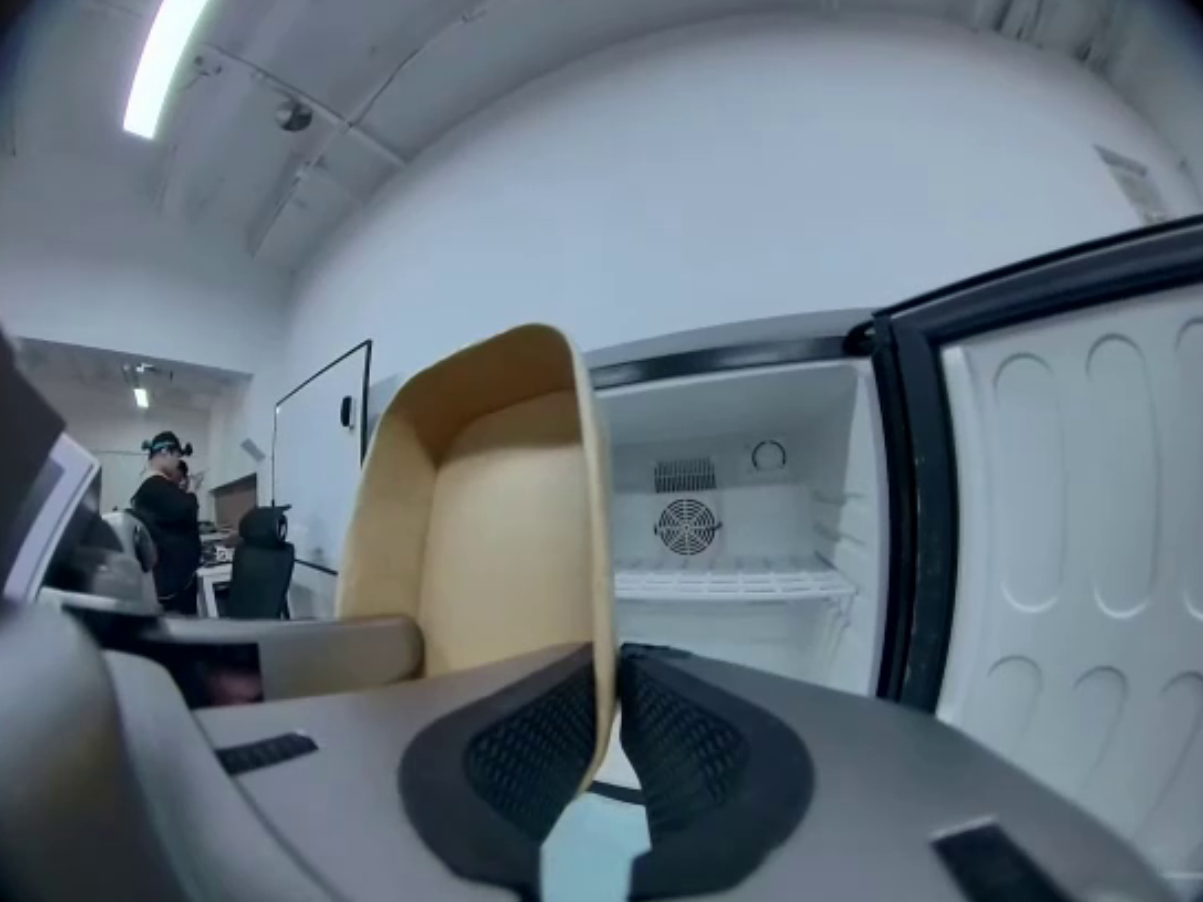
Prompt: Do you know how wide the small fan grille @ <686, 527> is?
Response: 0.085 meters

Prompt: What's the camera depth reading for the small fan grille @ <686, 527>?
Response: 0.467 meters

